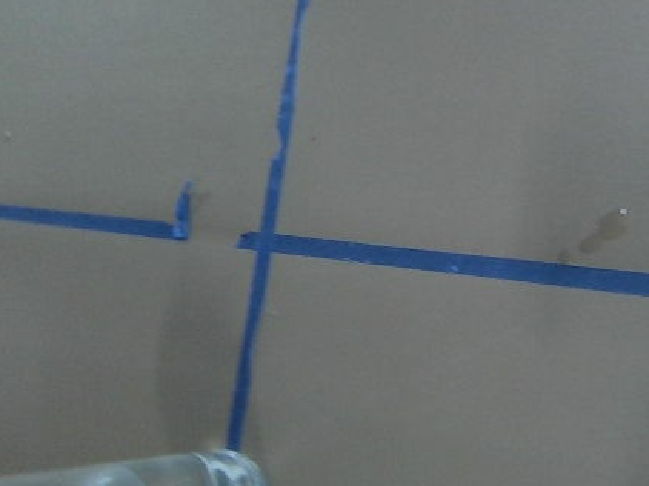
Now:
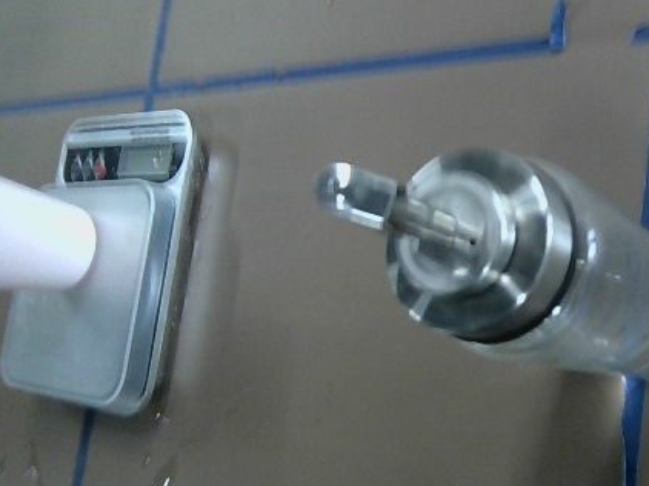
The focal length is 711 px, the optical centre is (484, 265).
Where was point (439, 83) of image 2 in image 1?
[86, 250]
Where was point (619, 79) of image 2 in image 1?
[224, 279]
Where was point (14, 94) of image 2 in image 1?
out of view
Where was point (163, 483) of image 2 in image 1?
out of view
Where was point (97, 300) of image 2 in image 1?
out of view
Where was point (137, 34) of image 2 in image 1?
out of view
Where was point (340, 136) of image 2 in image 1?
[5, 285]
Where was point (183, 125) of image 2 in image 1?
out of view
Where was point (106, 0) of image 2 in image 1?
out of view
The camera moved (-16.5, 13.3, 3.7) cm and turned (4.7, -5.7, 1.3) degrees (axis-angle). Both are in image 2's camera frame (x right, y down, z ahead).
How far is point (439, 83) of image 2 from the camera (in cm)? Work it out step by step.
Same point in image 1: (86, 250)
Lens distortion: small
Corrected for the turn = (86, 250) rotated by (-4.7, 5.7, -1.3) degrees = (174, 316)
Disparity in x = 174 - 439 = -265 px
Pixels from centre = 174 - 484 = -310 px
Depth = (focal length · move right - pixels from centre · move ahead) / disparity = (711 · (-16.5) - (-310) · 3.7) / (-265) = (-11731.5 - (-1147)) / (-265) = -10584.5 / (-265) = 39.9 cm
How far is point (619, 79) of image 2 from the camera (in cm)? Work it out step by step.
Same point in image 1: (224, 279)
Lens distortion: small
Corrected for the turn = (224, 279) rotated by (-4.7, 5.7, -1.3) degrees = (302, 341)
Disparity in x = 302 - 619 = -317 px
Pixels from centre = 302 - 484 = -182 px
Depth = (focal length · move right - pixels from centre · move ahead) / disparity = (711 · (-16.5) - (-182) · 3.7) / (-317) = (-11731.5 - (-673.4)) / (-317) = -11058.1 / (-317) = 34.9 cm
